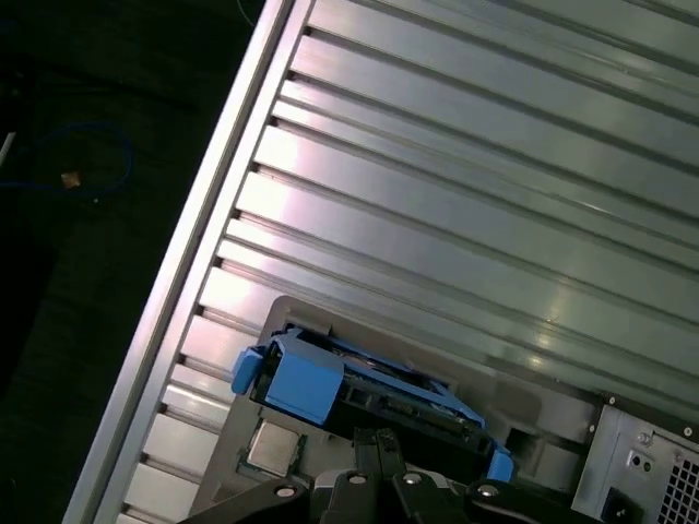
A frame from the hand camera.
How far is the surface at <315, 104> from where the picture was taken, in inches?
13.4 in
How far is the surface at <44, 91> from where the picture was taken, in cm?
111.9 cm
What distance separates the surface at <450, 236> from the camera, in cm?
33.5 cm
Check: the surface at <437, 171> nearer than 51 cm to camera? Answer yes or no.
Yes
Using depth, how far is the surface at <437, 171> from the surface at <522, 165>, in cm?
6.8 cm
